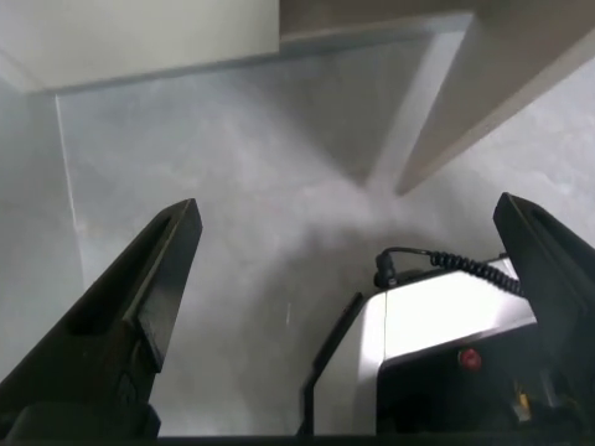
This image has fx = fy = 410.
distance from the surface at column 92, row 229 to the surface at column 268, row 320 (millimetres): 357
the surface at column 65, row 170 z distance from camera (millimetres): 753
nearest pick (the surface at column 578, row 159, the surface at column 92, row 229): surface at column 92, row 229
the surface at column 101, row 244 → the surface at column 65, row 170 length (millimetres): 153
viewer distance to the surface at column 101, row 244 (millimetres): 741
the surface at column 361, row 226 distance from lens (millimetres): 786
